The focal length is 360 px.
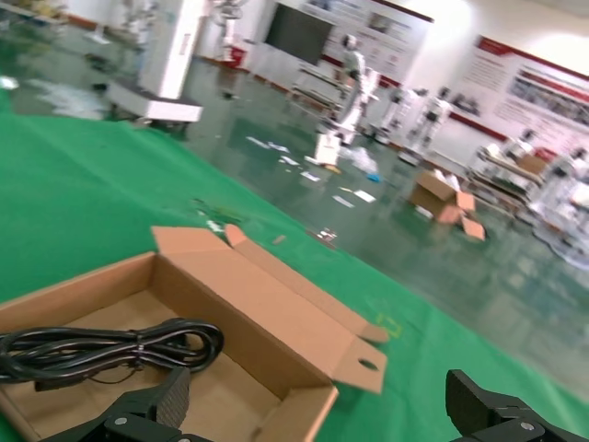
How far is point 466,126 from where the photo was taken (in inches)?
203.21

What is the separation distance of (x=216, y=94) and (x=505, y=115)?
394.6 centimetres

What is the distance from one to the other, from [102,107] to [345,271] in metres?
2.815

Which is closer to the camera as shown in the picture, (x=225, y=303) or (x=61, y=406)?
(x=61, y=406)

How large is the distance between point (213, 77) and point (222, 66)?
76.6 centimetres

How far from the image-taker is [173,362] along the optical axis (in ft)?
1.040

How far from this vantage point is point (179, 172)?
0.716 metres

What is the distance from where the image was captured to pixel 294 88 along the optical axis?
5.611 meters

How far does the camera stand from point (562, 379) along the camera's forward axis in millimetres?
2205

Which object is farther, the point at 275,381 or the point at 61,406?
the point at 275,381

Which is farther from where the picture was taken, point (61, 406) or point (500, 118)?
point (500, 118)

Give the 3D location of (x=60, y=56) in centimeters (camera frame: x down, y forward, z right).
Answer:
(-159.3, 340.1, -225.4)

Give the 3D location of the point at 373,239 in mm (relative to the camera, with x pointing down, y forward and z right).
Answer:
(131, 2899, 615)

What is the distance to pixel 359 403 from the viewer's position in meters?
0.393

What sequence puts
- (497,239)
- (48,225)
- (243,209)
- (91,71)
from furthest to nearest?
(497,239) → (91,71) → (243,209) → (48,225)

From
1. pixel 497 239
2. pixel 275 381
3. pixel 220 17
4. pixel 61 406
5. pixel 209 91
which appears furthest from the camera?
pixel 209 91

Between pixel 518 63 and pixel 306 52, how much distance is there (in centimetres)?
293.9

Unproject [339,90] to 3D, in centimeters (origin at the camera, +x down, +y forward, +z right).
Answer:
(-199.2, 540.1, 64.0)

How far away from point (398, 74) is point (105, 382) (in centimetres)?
576.8

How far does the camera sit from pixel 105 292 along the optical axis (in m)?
0.357

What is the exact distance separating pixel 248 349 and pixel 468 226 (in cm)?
406.7

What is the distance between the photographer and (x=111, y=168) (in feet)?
2.041

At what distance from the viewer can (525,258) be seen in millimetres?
3951
